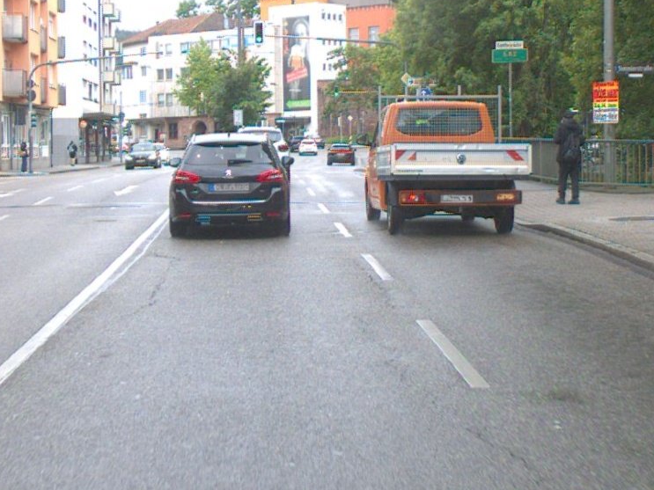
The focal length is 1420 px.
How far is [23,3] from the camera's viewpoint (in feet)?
255

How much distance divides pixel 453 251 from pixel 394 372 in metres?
8.20

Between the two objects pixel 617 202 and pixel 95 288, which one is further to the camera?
pixel 617 202

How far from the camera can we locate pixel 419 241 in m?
18.8

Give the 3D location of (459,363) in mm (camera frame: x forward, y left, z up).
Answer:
(9425, -861, -735)

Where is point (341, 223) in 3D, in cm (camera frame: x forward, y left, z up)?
(2303, -24, 35)

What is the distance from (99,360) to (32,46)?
71.5 metres

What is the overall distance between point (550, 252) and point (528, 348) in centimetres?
718

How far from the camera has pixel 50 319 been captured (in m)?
11.7

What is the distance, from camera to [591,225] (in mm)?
19890

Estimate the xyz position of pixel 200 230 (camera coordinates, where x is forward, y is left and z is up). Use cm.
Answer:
(2164, 193, 22)

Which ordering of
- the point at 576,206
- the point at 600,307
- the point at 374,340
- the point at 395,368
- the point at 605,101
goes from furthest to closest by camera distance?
the point at 605,101 → the point at 576,206 → the point at 600,307 → the point at 374,340 → the point at 395,368

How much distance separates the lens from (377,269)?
1555cm

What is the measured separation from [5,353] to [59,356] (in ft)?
1.35

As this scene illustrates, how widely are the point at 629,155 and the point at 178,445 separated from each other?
87.1 feet

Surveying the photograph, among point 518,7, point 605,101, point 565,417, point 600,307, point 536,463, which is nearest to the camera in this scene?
point 536,463

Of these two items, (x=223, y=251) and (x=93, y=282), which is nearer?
(x=93, y=282)

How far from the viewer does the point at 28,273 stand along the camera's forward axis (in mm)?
15806

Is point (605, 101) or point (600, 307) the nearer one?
point (600, 307)

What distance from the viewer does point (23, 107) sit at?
77708 mm

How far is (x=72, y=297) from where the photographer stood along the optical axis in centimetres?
1328

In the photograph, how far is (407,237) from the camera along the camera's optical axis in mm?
19571

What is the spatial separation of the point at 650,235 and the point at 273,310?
755 centimetres
